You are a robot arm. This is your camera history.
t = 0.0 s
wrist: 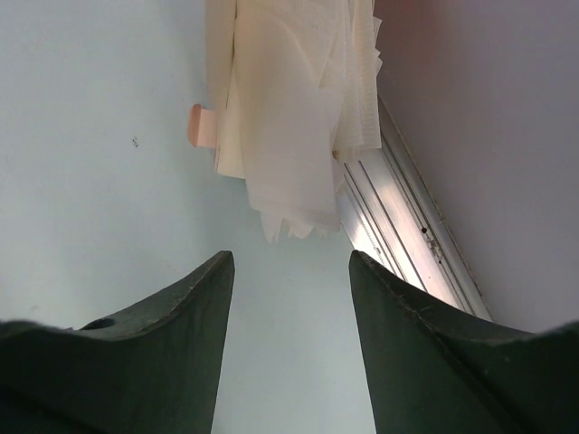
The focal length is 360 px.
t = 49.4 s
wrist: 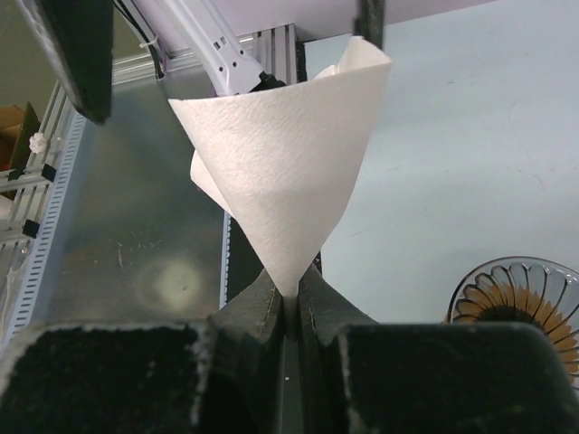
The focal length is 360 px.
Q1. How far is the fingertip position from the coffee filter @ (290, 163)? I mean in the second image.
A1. ~8.4 centimeters.

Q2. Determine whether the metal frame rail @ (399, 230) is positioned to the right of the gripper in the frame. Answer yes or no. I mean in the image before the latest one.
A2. Yes.

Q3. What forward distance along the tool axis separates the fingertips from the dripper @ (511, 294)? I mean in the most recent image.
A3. ~4.8 centimeters.

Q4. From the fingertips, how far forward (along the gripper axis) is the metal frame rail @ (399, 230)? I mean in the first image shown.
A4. ~9.1 centimeters.

